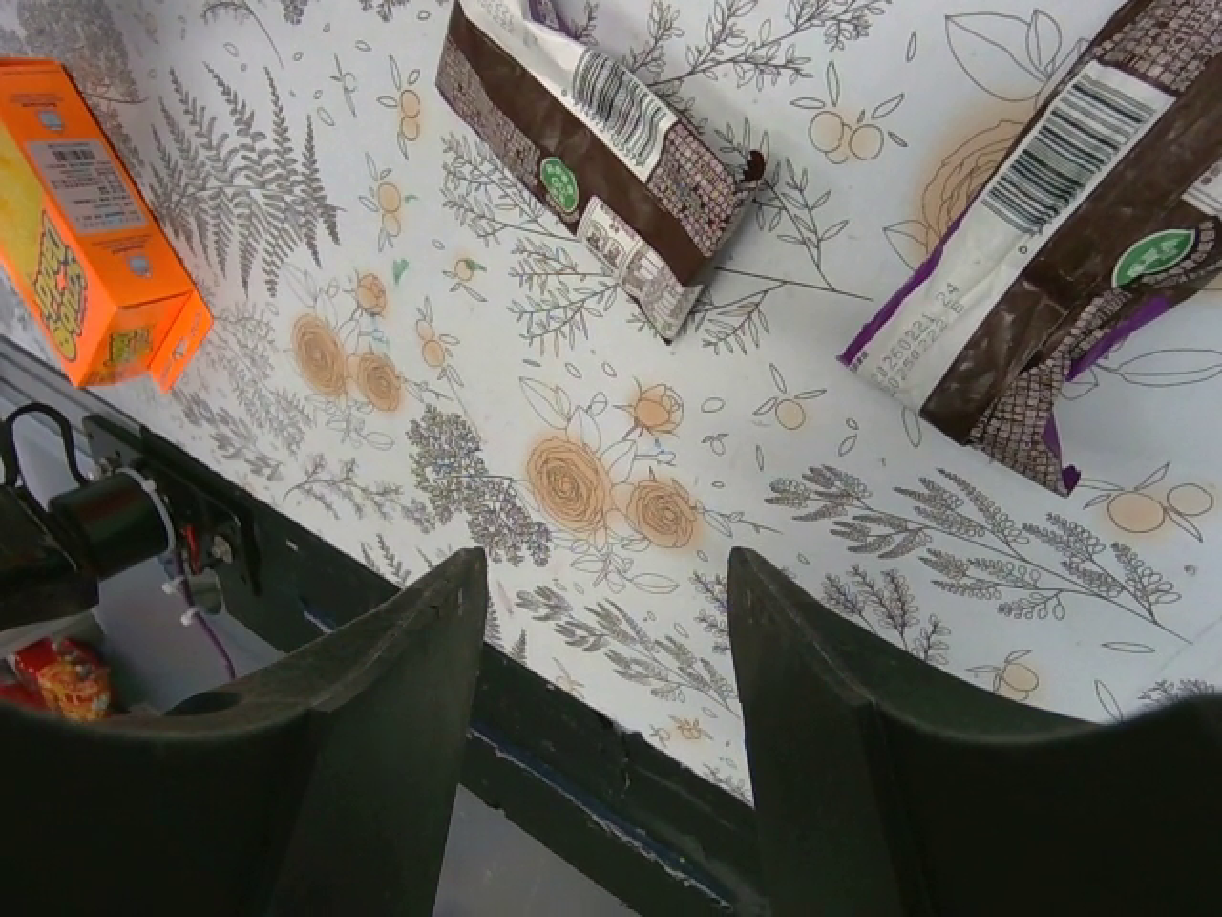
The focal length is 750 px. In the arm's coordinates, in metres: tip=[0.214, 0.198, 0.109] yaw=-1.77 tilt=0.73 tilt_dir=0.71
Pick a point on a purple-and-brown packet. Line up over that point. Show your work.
Purple-and-brown packet: pixel (1041, 249)
Spot straight below the gripper: (799, 413)
Error right in the picture ≈ 0.056 m
Error up in the picture ≈ 0.056 m
Picture right, in the arm's axes = (cos(yaw), sin(yaw)) = (cos(-1.77), sin(-1.77)) = (-0.198, -0.980)
Picture up, in the arm's axes = (-sin(yaw), cos(yaw)) = (0.980, -0.198)
Move = error right × picture right + error up × picture up = 0.056 × (-0.198, -0.980) + 0.056 × (0.980, -0.198) = (0.044, -0.066) m
Target = tip + move = (0.214, 0.198) + (0.044, -0.066) = (0.258, 0.132) m
Distance to move = √(0.044² + (-0.066)²) = 0.079 m
Lined up before moving (within 0.02 m)? 0.079 ≥ 0.02, so no
